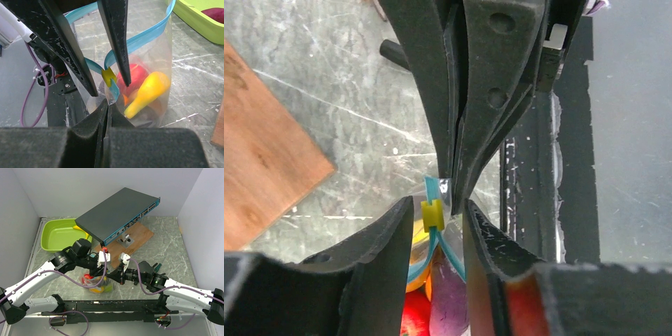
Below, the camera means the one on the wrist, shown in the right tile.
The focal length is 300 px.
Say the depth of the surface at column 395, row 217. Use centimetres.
roughly 11.3 cm
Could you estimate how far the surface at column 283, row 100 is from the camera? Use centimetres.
roughly 38.9 cm
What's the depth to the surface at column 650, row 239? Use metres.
roughly 0.380 m
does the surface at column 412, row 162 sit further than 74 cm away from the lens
no
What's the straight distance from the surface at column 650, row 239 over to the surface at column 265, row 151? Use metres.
roughly 0.494 m
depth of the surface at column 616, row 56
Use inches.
roughly 16.3 in
